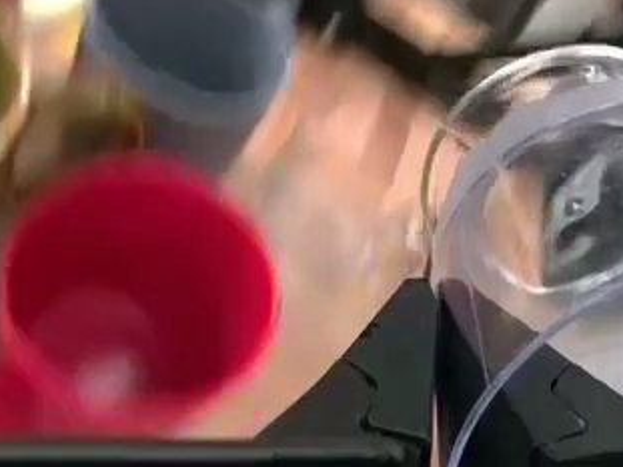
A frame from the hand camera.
Prompt: Is the spot at [17, 81] or is the spot at [99, 65] the farther one from the camera?
Response: The spot at [99, 65]

Prompt: From the spot at [331, 273], how far is the spot at [219, 147] in mm? No need to be exact.
Response: Approx. 118 mm

Prompt: Okay, the spot at [249, 225] versus the spot at [331, 273]: which one's closer to the camera?
Response: The spot at [249, 225]

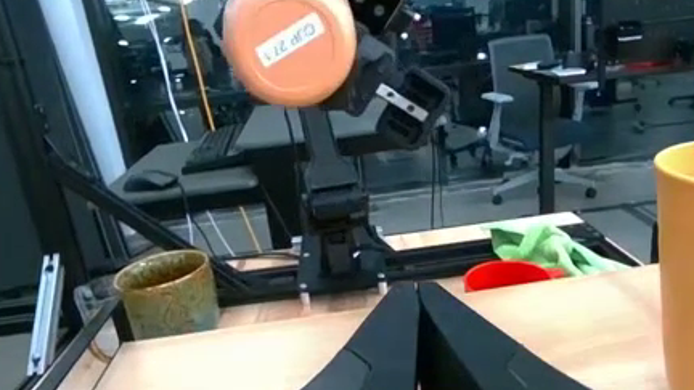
Prompt: Is the spot at [561, 203] or is the spot at [166, 365] the farther one from the camera?
Response: The spot at [561, 203]

Prompt: From the spot at [564, 167], how far is the spot at [437, 119] in mm? No need to be exact.
Response: Approx. 3448 mm

Prompt: Okay, the spot at [670, 105] versus the spot at [8, 310]: which one's closer to the camera?
Response: The spot at [8, 310]

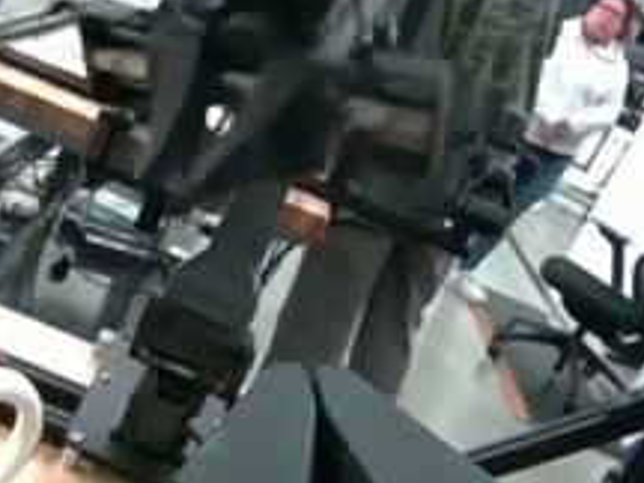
Prompt: Is the spot at [263, 67] or is the spot at [43, 377] the farther one from the camera?
Response: The spot at [43, 377]

Prompt: From the spot at [263, 67], how far is the spot at [278, 436] in mm? No need to be exact.
Response: Approx. 383 mm

Prompt: Okay, the spot at [362, 87] versus the spot at [278, 436]: which one's closer to the camera?
Response: The spot at [278, 436]

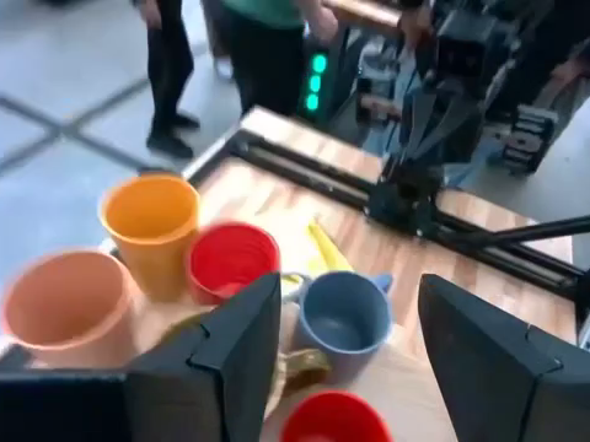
Prompt: Is the spot at [113, 81] or is the spot at [493, 352] the farther one from the camera?
Response: The spot at [113, 81]

Prompt: From the spot at [400, 392], how far is the spot at [535, 286] in mm? No need to be exact.
Response: Approx. 454 mm

Prompt: Okay, the spot at [535, 286] versus the spot at [46, 25]: which one's closer to the camera?
Response: The spot at [535, 286]

